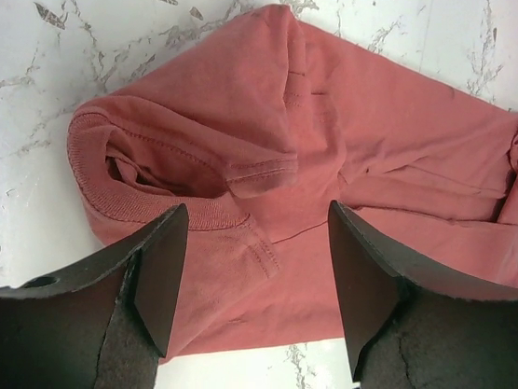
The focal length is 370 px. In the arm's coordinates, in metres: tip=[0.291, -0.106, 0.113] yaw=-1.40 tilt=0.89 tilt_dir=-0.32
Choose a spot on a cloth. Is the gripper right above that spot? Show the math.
Cloth: at (277, 118)
Going straight down, the gripper lands at: (204, 190)
Gap right in the picture ≈ 0.035 m
Gap up in the picture ≈ 0.038 m
Picture right, in the arm's axes = (cos(yaw), sin(yaw)) = (cos(-1.40), sin(-1.40)) = (0.170, -0.985)
Picture up, in the arm's axes = (-sin(yaw), cos(yaw)) = (0.985, 0.170)
Move = gap right · picture right + gap up · picture up = 0.035 · (0.170, -0.985) + 0.038 · (0.985, 0.170) = (0.043, -0.028) m
Target = tip + move = (0.291, -0.106) + (0.043, -0.028) = (0.334, -0.134) m
Distance to move = √(0.043² + (-0.028)²) = 0.051 m
Lined up (within 0.02 m)? 0.051 ≥ 0.02, so no
